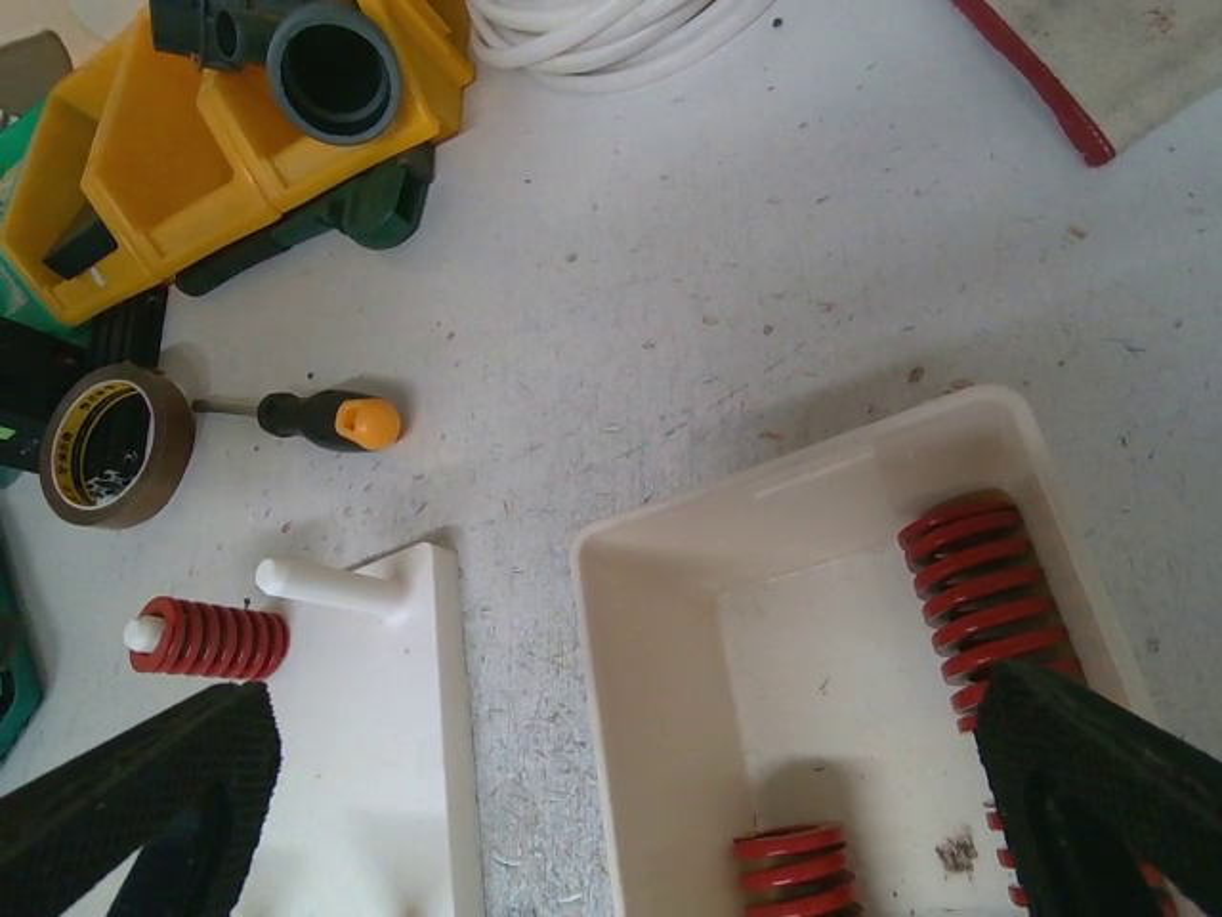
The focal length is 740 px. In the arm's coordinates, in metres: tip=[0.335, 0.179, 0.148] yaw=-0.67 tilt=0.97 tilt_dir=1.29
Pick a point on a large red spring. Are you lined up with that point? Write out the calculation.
Large red spring: pixel (214, 640)
Going straight down, the gripper lands at: (858, 739)
Offset right in the picture ≈ -0.229 m
Offset up in the picture ≈ 0.038 m
Picture right, in the arm's axes = (cos(yaw), sin(yaw)) = (cos(-0.67), sin(-0.67)) = (0.784, -0.621)
Picture up, in the arm's axes = (-sin(yaw), cos(yaw)) = (0.621, 0.784)
Move = offset right · picture right + offset up · picture up = -0.229 · (0.784, -0.621) + 0.038 · (0.621, 0.784) = (-0.156, 0.172) m
Target = tip + move = (0.335, 0.179) + (-0.156, 0.172) = (0.179, 0.351) m
Distance to move = √((-0.156)² + 0.172²) = 0.232 m
Lined up (within 0.02 m)? 0.232 ≥ 0.02, so no
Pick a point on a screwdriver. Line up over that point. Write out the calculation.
Screwdriver: pixel (340, 421)
Going straight down, the gripper lands at: (858, 739)
Offset right in the picture ≈ -0.198 m
Offset up in the picture ≈ 0.133 m
Picture right, in the arm's axes = (cos(yaw), sin(yaw)) = (cos(-0.67), sin(-0.67)) = (0.784, -0.621)
Picture up, in the arm's axes = (-sin(yaw), cos(yaw)) = (0.621, 0.784)
Move = offset right · picture right + offset up · picture up = -0.198 · (0.784, -0.621) + 0.133 · (0.621, 0.784) = (-0.073, 0.227) m
Target = tip + move = (0.335, 0.179) + (-0.073, 0.227) = (0.262, 0.406) m
Distance to move = √((-0.073)² + 0.227²) = 0.238 m
Lined up already (within 0.02 m)? 0.238 ≥ 0.02, so no
